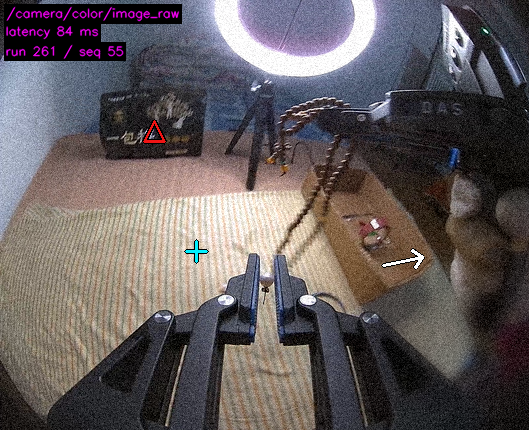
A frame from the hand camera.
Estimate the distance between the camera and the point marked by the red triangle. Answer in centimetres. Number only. 35.0
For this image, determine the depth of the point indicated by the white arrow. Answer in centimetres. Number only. 28.7
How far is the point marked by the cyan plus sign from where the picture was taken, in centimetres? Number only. 26.0
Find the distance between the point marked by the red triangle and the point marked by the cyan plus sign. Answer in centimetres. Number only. 26.9
